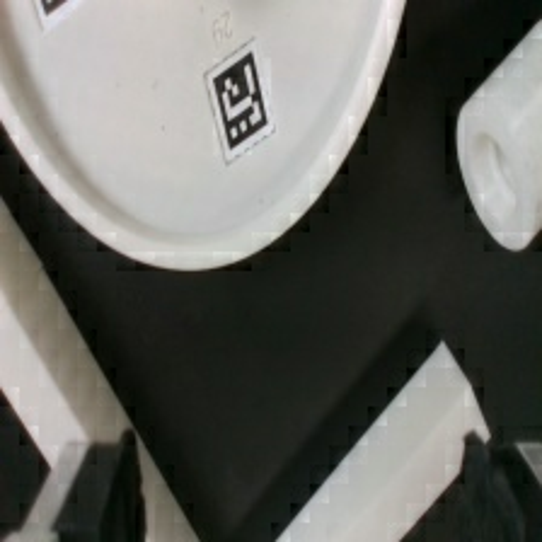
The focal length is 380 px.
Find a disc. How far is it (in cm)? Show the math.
Position in the image: (170, 122)
Edge pixels: (10, 135), (356, 135)
Size in the image = 356 - 10 = 346 px
Physical size: about 15.4 cm
Depth = focal length * physical size / size in the image = 380 * 15.4 / 346 = 16.9 cm
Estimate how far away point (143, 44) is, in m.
0.18
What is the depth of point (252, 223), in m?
0.18
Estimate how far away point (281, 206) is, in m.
0.18
